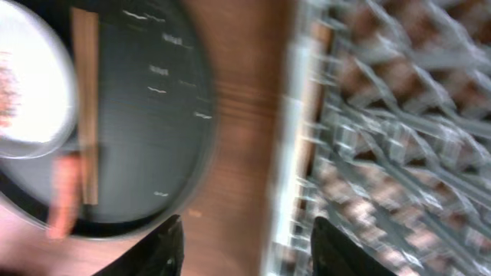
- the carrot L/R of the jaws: left
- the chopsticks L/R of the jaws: left
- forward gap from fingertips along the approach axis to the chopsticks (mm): 220
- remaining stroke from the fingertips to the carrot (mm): 180
